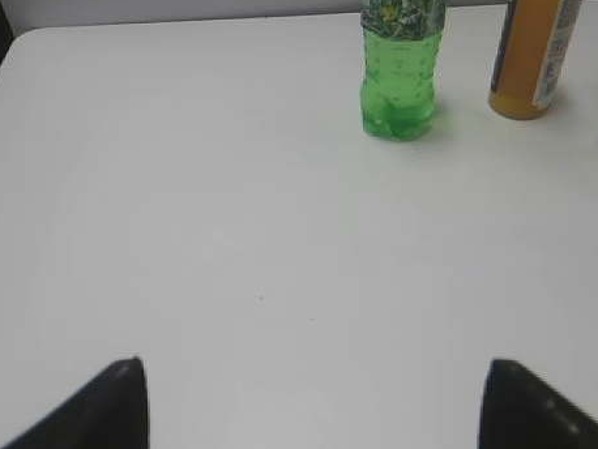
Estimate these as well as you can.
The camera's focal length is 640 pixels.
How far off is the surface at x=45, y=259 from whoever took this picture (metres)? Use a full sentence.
The surface at x=45, y=259 is at a depth of 0.468 metres.
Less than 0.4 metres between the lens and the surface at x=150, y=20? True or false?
false
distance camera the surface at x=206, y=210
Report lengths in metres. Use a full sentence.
Measured from the camera, the surface at x=206, y=210 is 0.494 metres away.
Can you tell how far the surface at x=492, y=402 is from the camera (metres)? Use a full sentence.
The surface at x=492, y=402 is at a depth of 0.111 metres.
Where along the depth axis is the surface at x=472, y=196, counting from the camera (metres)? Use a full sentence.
The range from the camera to the surface at x=472, y=196 is 0.488 metres.
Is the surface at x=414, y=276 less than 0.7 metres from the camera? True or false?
true
